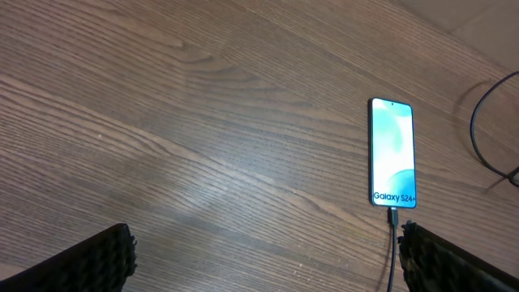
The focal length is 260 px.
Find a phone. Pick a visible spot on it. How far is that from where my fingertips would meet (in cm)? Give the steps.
Where the fingertips would meet: at (257, 239), depth ≈ 9.5 cm
Phone: at (392, 136), depth ≈ 38.5 cm
Forward = object depth - fingertip depth = 38.5 - 9.5 = 29.0 cm
Right of the fingertips ≈ 19.5 cm
Down from the fingertips ≈ -4.8 cm
Distance = sqrt(forward^2 + right^2 + down^2) = sqrt(29.0^2 + 19.5^2 + (-4.8)^2) = 35.3 cm
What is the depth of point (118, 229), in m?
0.09
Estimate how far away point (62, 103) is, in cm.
27.6
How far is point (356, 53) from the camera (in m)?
0.41
